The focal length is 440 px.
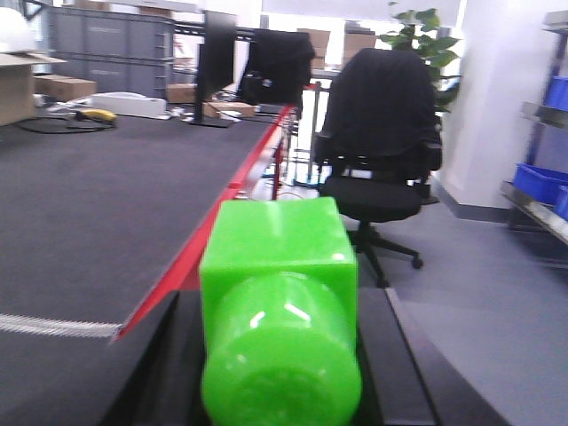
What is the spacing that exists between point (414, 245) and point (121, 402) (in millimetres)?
2774

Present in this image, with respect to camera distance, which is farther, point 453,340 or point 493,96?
point 493,96

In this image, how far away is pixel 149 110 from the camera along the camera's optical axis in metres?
1.961

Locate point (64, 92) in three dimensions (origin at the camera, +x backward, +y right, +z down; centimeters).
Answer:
(-209.0, -98.8, -46.8)

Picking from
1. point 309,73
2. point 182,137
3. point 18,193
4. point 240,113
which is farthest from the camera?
point 309,73

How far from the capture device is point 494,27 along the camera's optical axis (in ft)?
9.380

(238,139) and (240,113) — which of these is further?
(240,113)

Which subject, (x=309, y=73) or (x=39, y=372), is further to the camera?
(x=309, y=73)

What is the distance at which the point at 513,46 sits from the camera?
9.106 feet

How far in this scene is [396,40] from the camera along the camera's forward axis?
332.7 centimetres

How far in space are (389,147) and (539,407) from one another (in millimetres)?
1334

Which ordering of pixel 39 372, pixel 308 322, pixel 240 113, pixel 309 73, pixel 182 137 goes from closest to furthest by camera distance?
pixel 308 322
pixel 39 372
pixel 182 137
pixel 240 113
pixel 309 73

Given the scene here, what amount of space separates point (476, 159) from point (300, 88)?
130.7 centimetres

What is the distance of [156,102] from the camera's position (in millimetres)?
1959

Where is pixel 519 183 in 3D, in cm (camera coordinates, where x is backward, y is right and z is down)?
(-276.8, 150.0, -5.9)

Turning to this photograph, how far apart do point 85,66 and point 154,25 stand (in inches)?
16.37

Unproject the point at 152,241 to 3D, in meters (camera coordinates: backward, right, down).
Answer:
(-0.796, -0.221, 0.088)

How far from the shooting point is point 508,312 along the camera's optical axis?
6.795 ft

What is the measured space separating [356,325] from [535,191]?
2.920 meters

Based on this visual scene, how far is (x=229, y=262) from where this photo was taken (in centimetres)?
9.1

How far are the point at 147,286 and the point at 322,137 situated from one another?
174.5 centimetres

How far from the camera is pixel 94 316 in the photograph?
0.578 meters

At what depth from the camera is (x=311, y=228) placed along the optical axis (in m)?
0.103
